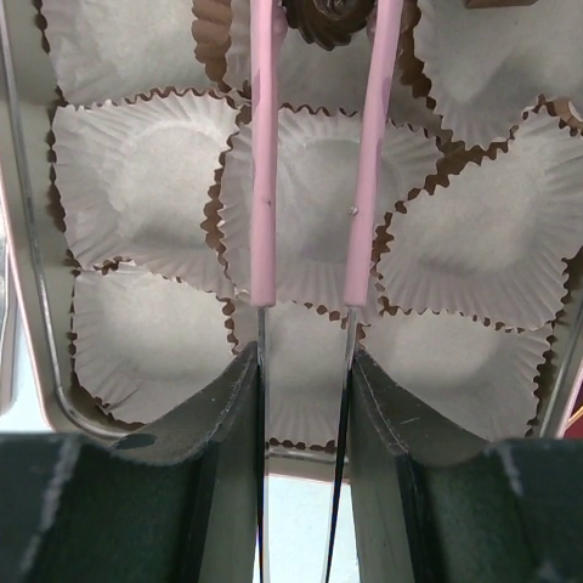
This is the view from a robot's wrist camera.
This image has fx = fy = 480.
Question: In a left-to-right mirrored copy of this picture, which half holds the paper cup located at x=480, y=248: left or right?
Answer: left

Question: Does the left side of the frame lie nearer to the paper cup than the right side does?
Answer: no

